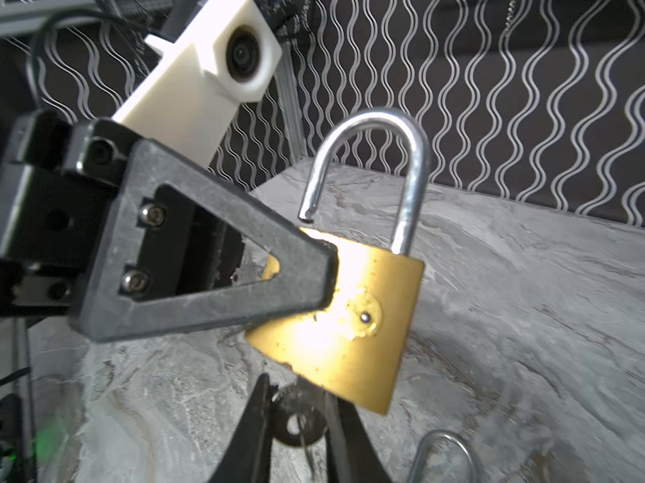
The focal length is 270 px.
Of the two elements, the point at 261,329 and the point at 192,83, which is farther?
the point at 192,83

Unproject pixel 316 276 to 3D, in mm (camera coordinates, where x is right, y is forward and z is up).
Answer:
(-2, 73, -9)

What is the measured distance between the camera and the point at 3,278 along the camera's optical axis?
0.238 feet

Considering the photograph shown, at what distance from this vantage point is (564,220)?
0.454 m

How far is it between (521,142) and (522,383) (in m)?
0.383

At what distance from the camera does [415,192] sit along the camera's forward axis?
0.083 m

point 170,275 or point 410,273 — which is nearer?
point 410,273

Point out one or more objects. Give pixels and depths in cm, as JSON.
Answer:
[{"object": "padlock", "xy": [347, 318], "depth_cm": 7.4}, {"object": "key", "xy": [296, 422], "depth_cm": 7.1}]

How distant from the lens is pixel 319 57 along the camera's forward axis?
25.82 inches

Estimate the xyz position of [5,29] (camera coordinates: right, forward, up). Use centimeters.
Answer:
(-44.0, 32.7, 27.6)

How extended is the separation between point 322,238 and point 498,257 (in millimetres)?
417

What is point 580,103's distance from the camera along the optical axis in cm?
42.7

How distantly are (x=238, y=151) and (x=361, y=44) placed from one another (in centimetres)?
37.3

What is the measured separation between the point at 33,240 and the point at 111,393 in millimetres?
360

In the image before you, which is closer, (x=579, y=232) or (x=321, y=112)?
(x=579, y=232)

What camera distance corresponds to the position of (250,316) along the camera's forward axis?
7.8 cm

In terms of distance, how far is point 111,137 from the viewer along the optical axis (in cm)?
8.3

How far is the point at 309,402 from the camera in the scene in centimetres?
7.8
